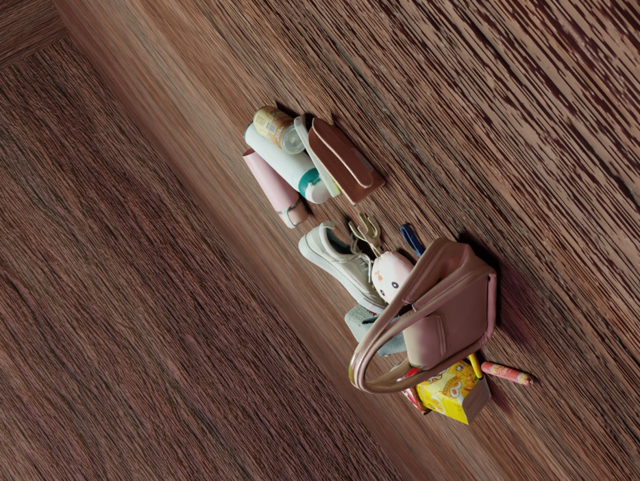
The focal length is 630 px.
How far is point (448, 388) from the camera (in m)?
1.121
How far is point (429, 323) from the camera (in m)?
0.826
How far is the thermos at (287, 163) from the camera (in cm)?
121.4
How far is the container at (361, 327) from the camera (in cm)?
138.8
